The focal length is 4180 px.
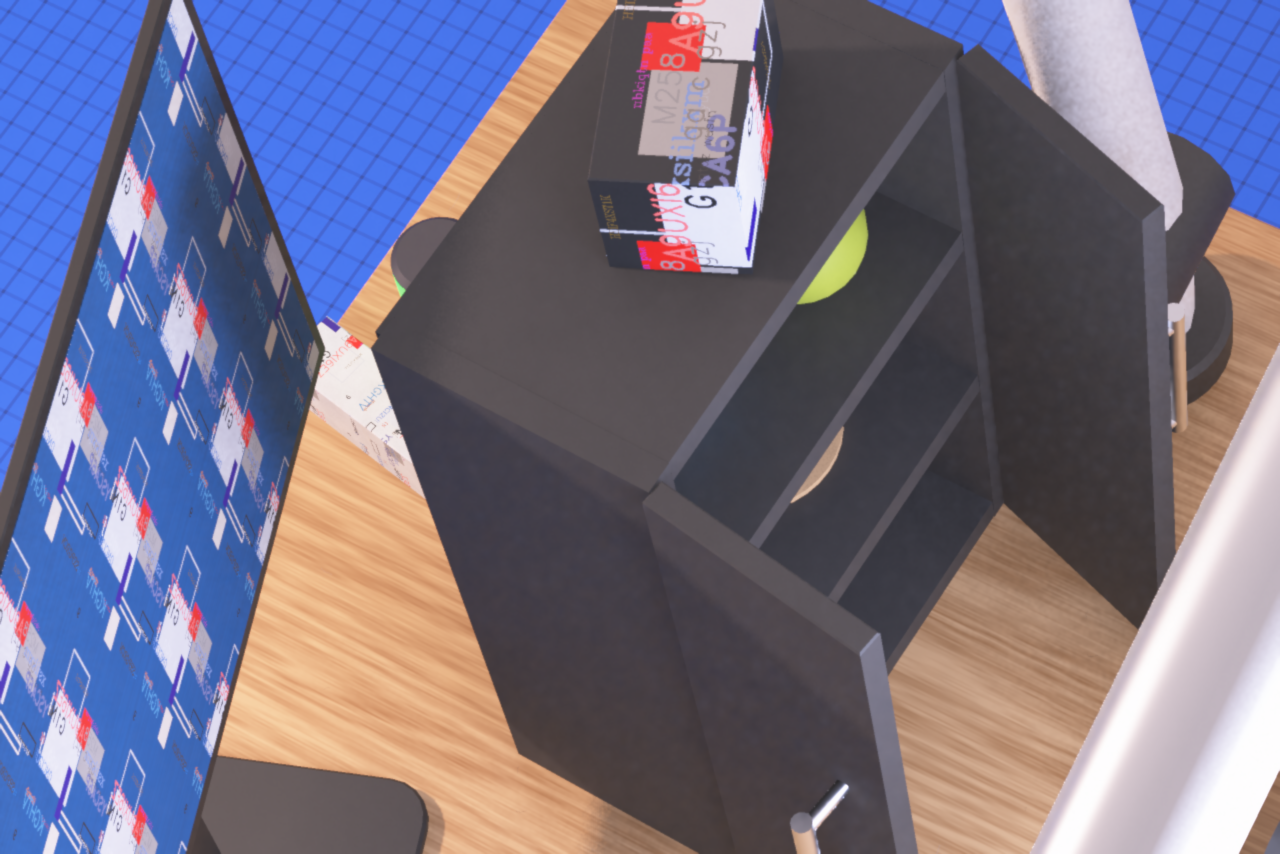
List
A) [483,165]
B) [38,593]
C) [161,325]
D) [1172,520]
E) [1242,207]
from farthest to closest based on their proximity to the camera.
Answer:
[1242,207], [483,165], [1172,520], [161,325], [38,593]

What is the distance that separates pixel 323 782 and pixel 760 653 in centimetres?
47.1

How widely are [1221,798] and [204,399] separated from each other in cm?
69.5

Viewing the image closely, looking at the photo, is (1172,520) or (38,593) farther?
(1172,520)

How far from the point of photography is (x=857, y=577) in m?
2.342

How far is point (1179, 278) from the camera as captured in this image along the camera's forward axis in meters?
2.274

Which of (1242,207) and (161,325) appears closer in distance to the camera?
(161,325)

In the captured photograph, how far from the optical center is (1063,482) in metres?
2.258

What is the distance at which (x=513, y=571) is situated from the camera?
6.834 feet

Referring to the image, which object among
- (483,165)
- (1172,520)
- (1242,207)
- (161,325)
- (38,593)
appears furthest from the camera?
(1242,207)

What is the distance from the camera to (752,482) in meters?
2.047

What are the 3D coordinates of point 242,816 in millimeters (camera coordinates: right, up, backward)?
(-221, -217, -2327)

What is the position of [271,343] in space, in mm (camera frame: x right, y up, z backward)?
(-194, 44, -2200)

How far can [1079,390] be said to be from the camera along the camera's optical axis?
7.023 feet

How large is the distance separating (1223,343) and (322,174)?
1.195 m

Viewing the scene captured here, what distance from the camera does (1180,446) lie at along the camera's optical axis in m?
2.376

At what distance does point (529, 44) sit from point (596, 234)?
4.905 feet

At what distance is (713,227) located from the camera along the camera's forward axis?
190.1 centimetres

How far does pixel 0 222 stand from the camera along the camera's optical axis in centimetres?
341.3

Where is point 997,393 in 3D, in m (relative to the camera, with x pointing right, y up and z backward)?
(0.193, 0.018, -2.250)

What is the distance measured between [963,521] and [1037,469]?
0.085 meters

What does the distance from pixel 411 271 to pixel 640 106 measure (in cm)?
46.7
